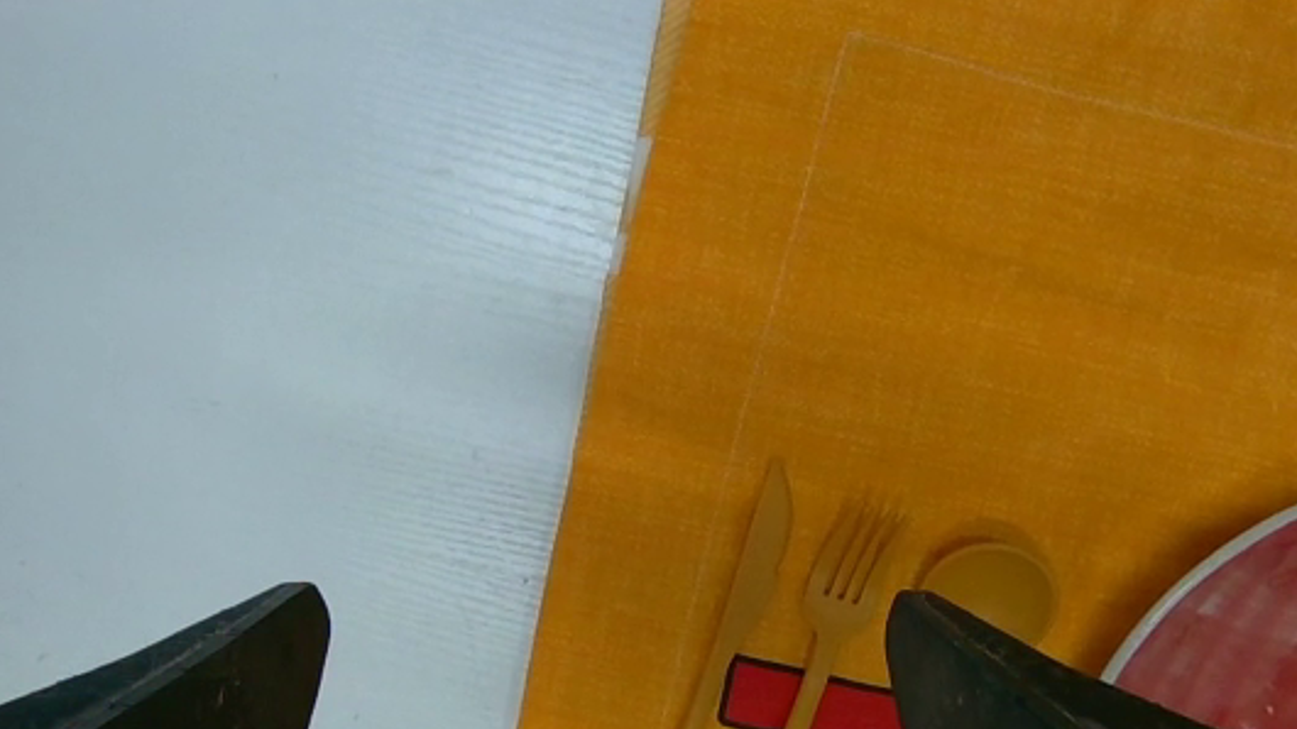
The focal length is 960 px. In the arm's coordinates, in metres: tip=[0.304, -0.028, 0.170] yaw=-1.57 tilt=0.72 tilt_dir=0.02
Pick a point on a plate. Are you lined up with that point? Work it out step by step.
Plate: pixel (1295, 642)
Where the gripper would land if lowered vertically: (635, 471)
Offset right in the image: about 0.203 m
Offset up in the image: about -0.049 m
Image right, in the arm's axes = (cos(yaw), sin(yaw)) = (cos(-1.57), sin(-1.57)) = (0.001, -1.000)
Image up, in the arm's axes = (-sin(yaw), cos(yaw)) = (1.000, 0.001)
Move = offset right * image right + offset up * image up = 0.203 * (0.001, -1.000) + (-0.049) * (1.000, 0.001) = (-0.049, -0.203) m
Target = tip + move = (0.304, -0.028) + (-0.049, -0.203) = (0.255, -0.231) m
Distance to move = sqrt((-0.049)^2 + (-0.203)^2) = 0.209 m
Lined up (within 0.02 m)? 0.209 >= 0.02, so no
